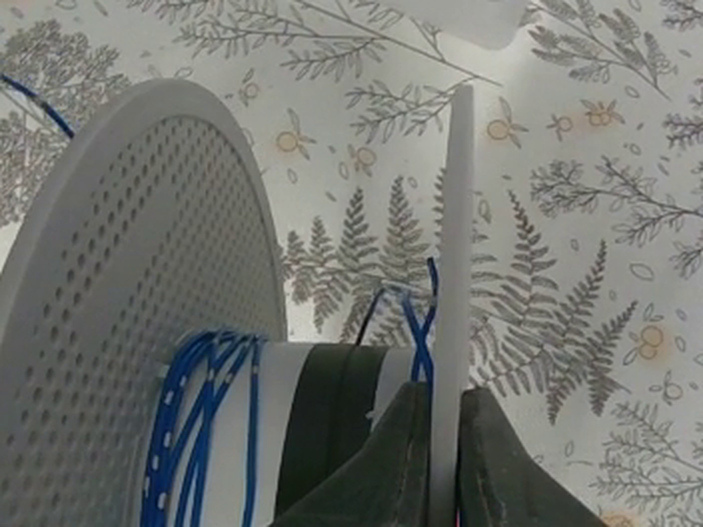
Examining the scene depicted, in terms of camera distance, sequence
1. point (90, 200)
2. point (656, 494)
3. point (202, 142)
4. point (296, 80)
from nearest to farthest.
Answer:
point (90, 200) → point (202, 142) → point (656, 494) → point (296, 80)

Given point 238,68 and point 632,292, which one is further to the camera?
point 238,68

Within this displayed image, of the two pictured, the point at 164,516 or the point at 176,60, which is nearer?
the point at 164,516

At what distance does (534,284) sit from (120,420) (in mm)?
225

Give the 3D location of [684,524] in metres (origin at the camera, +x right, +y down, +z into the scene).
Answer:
(0.137, 0.107, 0.339)

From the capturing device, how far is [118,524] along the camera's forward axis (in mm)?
162

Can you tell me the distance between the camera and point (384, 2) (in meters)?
0.367

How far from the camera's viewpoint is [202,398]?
0.177 metres

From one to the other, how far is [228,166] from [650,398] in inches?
8.47

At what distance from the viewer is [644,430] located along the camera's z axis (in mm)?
343

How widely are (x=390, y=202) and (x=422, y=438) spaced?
25.5cm

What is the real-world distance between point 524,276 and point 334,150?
9.5cm

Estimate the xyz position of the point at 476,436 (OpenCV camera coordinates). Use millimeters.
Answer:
(17, 23, 113)

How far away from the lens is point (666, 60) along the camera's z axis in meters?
0.348

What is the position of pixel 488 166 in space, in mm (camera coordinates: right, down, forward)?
(58, -40, 358)

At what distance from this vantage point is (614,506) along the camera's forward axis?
1.127ft

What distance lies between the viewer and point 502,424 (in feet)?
0.388

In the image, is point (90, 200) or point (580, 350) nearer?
point (90, 200)

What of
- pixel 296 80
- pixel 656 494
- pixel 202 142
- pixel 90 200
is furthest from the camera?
pixel 296 80

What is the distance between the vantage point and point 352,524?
0.278ft

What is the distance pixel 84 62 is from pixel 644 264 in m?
0.252

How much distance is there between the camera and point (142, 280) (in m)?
0.170

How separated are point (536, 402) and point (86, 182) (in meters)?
0.245
